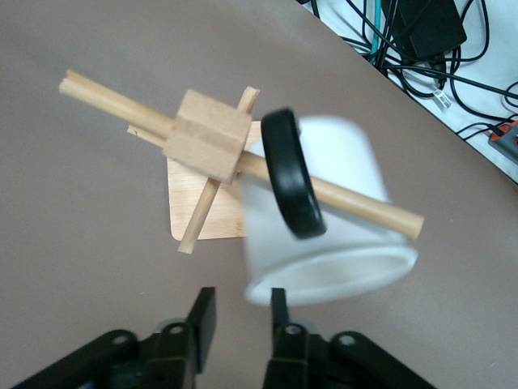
To line the gripper up with the cup, it should move 4 cm to the right and 3 cm up.
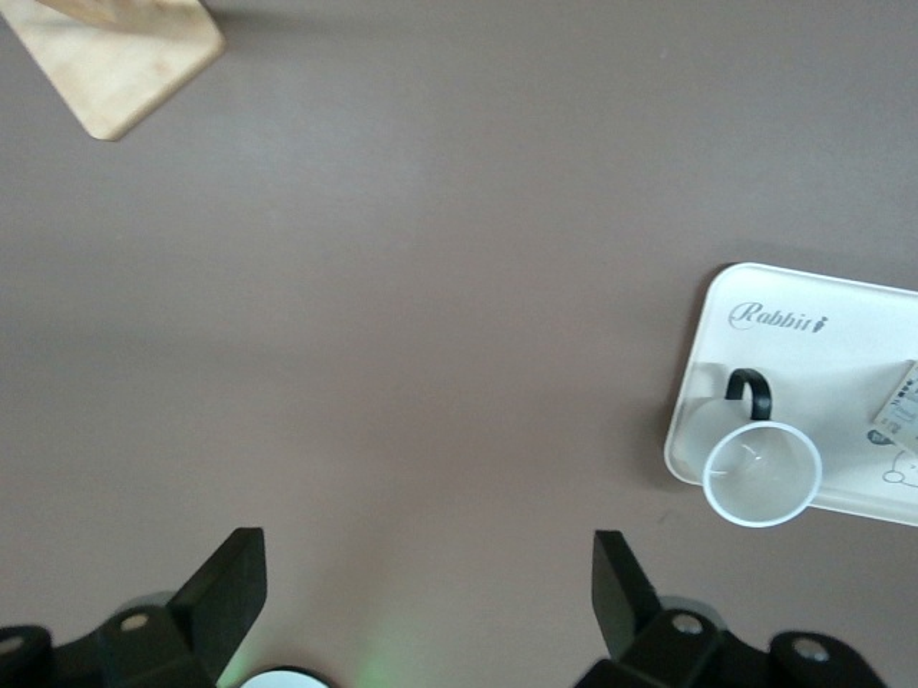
To line the gripper up with the black handle, it should move 26 cm to the right and 1 cm up.
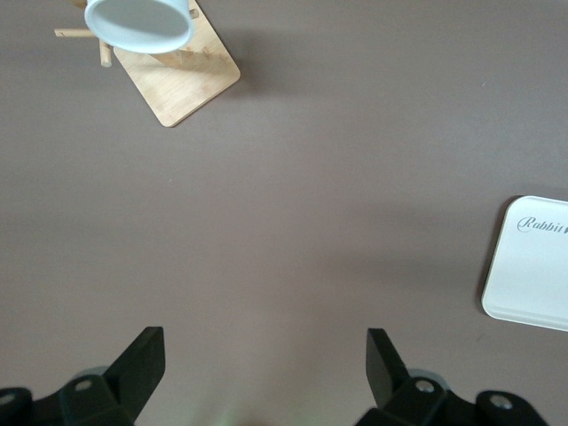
To line the gripper up with the cup, it should move 13 cm to the left and 23 cm up.
